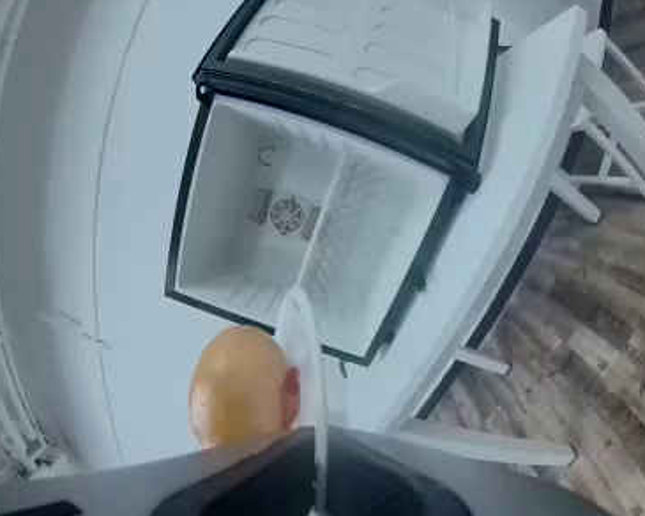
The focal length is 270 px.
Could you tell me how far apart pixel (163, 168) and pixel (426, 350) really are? The vector from pixel (163, 168) to pixel (426, 350) has a length of 1299 millimeters.
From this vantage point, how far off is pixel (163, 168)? Seen from the camera, pixel (163, 168) lies at a depth of 1130 millimeters.
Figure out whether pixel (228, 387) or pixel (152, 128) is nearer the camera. Of pixel (152, 128) and pixel (228, 387), the camera is closer to pixel (228, 387).
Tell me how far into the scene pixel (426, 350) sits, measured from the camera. The distance from the camera to pixel (426, 350) comes out to 377 millimeters.
